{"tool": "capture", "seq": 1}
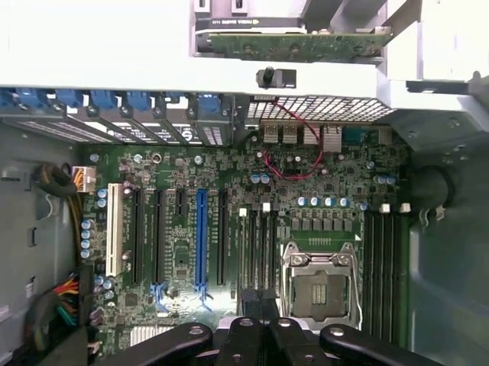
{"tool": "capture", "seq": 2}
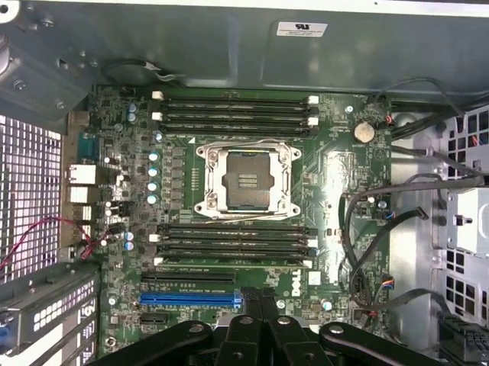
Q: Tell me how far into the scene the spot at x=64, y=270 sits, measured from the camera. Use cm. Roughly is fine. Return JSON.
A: {"result_cm": 27}
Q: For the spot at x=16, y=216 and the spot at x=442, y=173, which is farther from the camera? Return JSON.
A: {"result": "spot at x=442, y=173"}
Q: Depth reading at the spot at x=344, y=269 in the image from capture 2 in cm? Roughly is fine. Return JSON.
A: {"result_cm": 30}
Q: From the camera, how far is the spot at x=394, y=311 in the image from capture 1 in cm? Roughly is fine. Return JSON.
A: {"result_cm": 30}
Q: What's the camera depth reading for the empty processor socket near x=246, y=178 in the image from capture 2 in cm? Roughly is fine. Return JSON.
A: {"result_cm": 30}
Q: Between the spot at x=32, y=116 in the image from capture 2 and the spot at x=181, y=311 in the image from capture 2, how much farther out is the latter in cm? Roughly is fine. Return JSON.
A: {"result_cm": 8}
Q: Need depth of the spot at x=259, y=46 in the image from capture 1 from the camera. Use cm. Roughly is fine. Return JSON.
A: {"result_cm": 25}
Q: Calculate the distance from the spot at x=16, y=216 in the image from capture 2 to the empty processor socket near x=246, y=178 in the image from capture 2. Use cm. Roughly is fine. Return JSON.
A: {"result_cm": 19}
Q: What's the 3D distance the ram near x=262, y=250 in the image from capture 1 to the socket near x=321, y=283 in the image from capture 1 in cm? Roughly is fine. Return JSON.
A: {"result_cm": 7}
